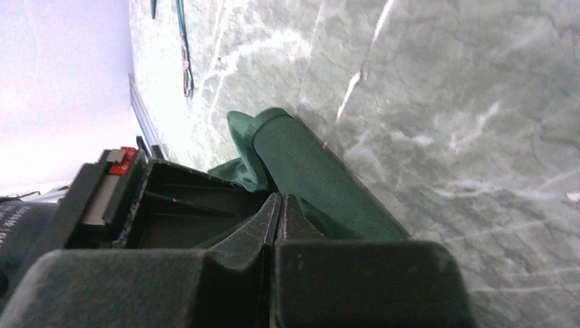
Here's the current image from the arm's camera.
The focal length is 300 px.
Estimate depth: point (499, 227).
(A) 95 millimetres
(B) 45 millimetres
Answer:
(A) 95 millimetres
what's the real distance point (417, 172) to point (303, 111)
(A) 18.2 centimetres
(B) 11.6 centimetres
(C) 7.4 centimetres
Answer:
(C) 7.4 centimetres
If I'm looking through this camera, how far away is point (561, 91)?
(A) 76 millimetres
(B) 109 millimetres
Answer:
(A) 76 millimetres
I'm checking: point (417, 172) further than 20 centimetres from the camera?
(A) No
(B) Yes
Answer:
(A) No
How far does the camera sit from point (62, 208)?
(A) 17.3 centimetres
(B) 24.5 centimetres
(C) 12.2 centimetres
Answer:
(C) 12.2 centimetres
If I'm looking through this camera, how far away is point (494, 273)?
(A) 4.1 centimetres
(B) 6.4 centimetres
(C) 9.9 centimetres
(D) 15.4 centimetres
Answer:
(C) 9.9 centimetres
